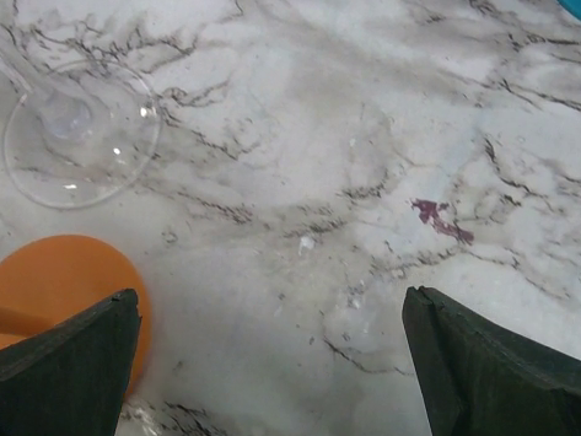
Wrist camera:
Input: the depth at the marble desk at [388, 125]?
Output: Roughly 19.3 centimeters.
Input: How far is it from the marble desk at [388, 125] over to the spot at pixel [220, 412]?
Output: Roughly 12.5 centimeters.
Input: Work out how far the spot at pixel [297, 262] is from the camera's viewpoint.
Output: Roughly 17.8 centimeters.
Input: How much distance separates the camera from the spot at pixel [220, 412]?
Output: Roughly 16.4 centimeters.
